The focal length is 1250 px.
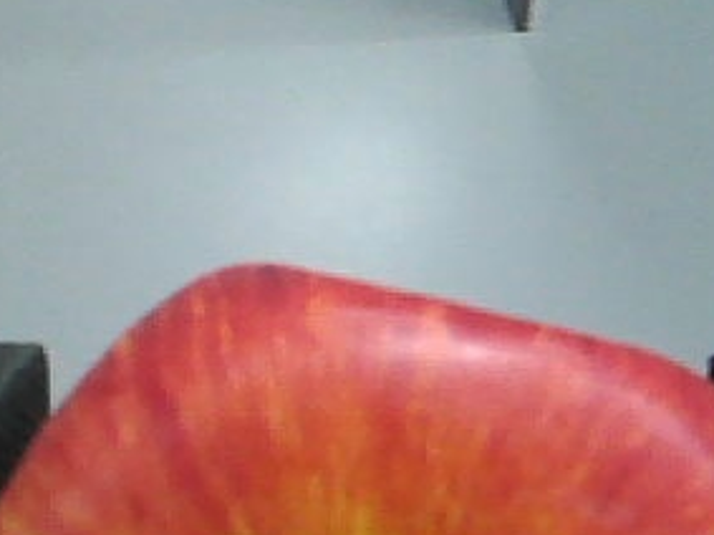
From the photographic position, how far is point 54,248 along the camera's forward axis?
1344mm

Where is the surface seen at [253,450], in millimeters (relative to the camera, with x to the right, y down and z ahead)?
(-8, 14, 97)

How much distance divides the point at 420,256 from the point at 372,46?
30.7 centimetres

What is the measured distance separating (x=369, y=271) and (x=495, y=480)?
1.214m

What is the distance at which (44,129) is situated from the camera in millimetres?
1434

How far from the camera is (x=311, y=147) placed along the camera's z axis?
4.598ft

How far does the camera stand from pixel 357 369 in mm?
99

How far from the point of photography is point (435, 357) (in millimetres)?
100

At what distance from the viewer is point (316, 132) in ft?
4.642

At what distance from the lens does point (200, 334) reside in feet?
0.341

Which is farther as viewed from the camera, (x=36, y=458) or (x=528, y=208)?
(x=528, y=208)

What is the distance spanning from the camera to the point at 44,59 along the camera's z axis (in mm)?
1491

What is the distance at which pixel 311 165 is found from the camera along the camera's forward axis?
138.8 centimetres

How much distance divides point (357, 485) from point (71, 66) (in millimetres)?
1452

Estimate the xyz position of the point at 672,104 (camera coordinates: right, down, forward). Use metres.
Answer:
(0.362, -0.186, 1.410)

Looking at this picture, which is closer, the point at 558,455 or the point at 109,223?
the point at 558,455

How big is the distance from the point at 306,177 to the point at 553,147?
10.97 inches

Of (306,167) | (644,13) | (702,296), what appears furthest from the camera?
(644,13)

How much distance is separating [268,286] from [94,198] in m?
1.303

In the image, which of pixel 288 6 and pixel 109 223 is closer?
pixel 109 223

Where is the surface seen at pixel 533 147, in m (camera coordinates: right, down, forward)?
(0.198, -0.134, 1.386)

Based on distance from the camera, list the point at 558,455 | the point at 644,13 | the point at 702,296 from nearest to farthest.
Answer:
the point at 558,455, the point at 702,296, the point at 644,13
